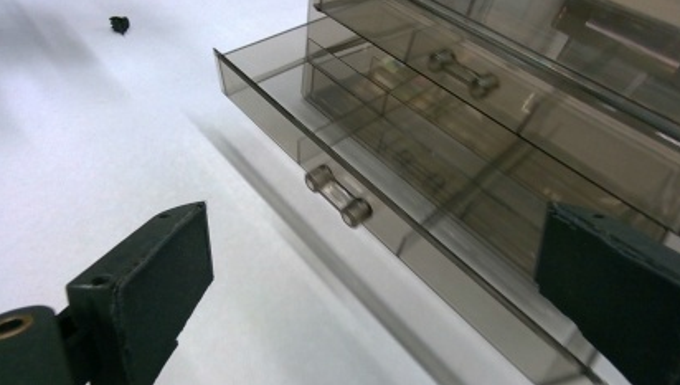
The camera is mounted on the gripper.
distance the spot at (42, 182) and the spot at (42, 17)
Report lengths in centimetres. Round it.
21

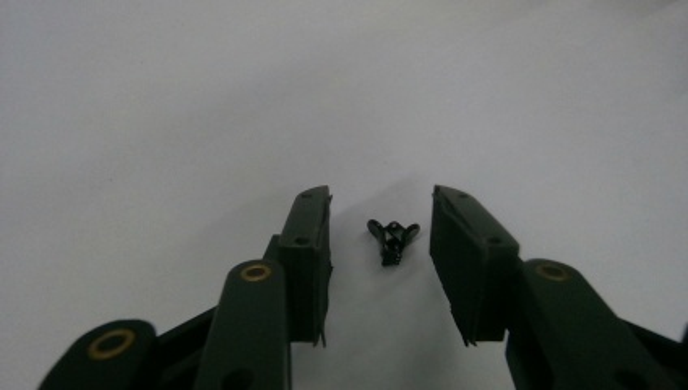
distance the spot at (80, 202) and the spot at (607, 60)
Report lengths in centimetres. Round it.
22

